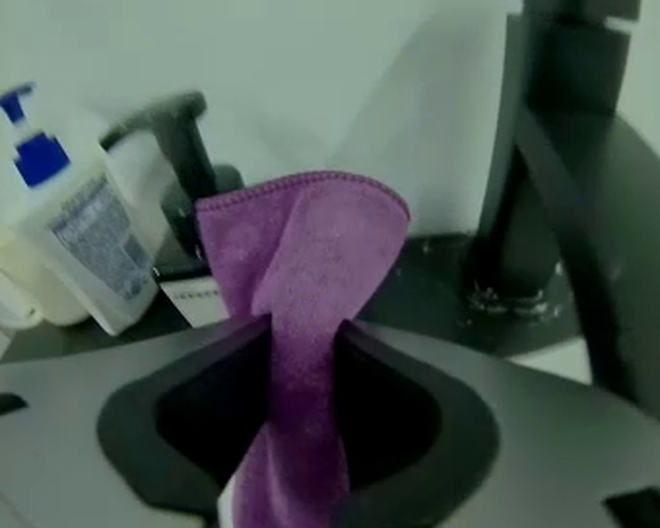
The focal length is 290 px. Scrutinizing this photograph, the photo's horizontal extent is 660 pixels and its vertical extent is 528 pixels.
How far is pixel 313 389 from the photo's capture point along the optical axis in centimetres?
10.6

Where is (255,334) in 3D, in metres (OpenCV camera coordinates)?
(-0.024, 0.024, 0.098)

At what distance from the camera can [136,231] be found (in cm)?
19.5

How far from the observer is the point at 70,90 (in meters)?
0.13

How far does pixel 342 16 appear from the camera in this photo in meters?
0.12

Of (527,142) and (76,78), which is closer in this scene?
(527,142)

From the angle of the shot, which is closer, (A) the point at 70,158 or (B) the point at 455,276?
(A) the point at 70,158

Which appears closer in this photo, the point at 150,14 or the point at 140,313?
the point at 150,14

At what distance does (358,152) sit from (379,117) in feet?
0.09

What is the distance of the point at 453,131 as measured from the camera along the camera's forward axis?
0.17 metres

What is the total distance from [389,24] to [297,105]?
7.3 centimetres

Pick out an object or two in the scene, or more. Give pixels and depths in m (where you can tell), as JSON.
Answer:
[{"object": "purple cloth", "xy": [305, 243]}, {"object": "blue-topped bottle", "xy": [72, 230], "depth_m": 0.140}]

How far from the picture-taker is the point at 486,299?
21.4 centimetres

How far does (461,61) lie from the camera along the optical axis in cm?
14.0

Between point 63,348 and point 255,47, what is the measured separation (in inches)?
12.37

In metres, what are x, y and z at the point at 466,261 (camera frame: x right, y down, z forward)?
(0.110, 0.001, 0.233)

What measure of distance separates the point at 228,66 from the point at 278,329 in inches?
5.72

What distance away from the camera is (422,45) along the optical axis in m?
0.13
